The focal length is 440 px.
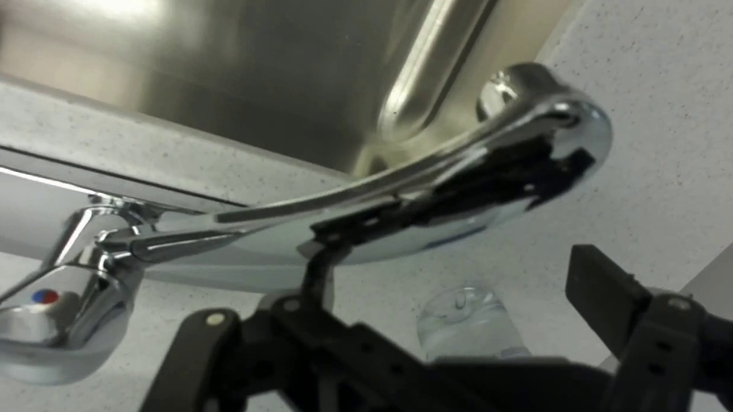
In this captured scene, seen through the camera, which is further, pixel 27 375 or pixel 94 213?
pixel 94 213

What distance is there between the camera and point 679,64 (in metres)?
0.258

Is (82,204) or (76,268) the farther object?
(82,204)

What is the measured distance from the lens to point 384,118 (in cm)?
39.1

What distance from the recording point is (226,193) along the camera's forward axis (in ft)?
0.842

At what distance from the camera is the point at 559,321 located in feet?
1.266

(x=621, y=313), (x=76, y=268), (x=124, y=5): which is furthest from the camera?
(x=124, y=5)

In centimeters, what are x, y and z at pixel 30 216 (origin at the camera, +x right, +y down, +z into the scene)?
(-17.8, 0.6, 23.1)

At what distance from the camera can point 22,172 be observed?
22.0 centimetres

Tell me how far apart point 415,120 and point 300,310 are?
0.291m

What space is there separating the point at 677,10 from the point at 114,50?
0.375 meters

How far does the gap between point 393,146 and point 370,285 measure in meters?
0.129

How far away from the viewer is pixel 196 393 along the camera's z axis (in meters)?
0.084

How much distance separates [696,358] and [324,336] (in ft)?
0.248

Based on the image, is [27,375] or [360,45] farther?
[360,45]

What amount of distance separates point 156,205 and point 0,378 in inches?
6.94

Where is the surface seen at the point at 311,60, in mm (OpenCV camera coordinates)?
(-47, -124, 373)

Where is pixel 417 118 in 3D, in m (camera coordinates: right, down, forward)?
(0.044, -0.076, 0.379)

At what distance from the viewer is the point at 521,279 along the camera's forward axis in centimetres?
34.5

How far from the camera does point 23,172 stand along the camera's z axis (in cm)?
22.0

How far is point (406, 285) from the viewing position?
327 millimetres

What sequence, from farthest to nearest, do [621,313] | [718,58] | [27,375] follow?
[718,58], [27,375], [621,313]

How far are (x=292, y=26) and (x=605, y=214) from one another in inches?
11.09
